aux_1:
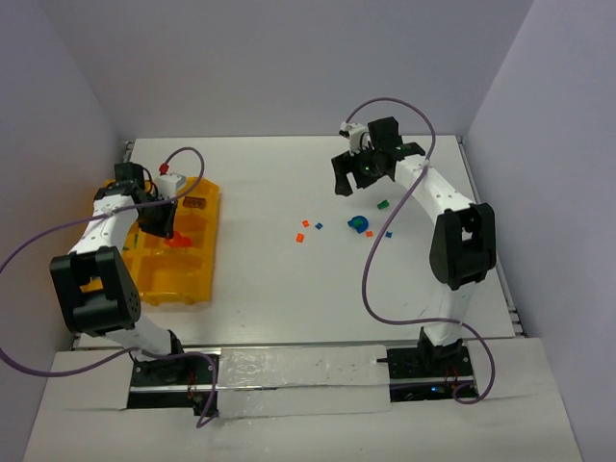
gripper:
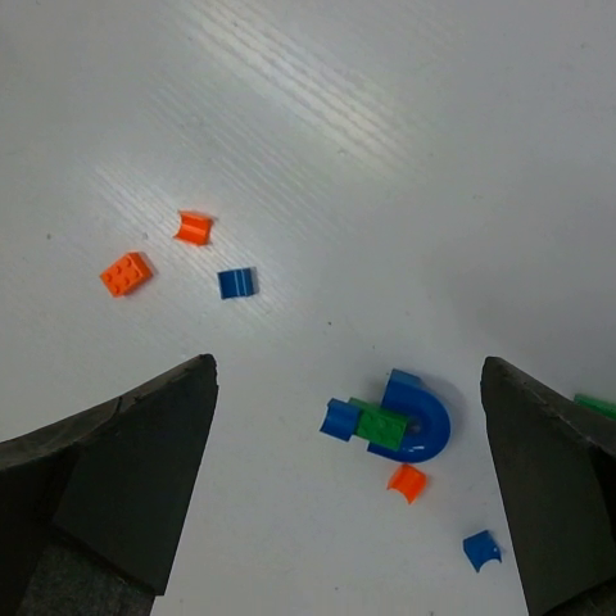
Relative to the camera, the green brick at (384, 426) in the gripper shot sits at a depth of 9.9 inches.
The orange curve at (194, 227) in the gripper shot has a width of 0.7 inches.
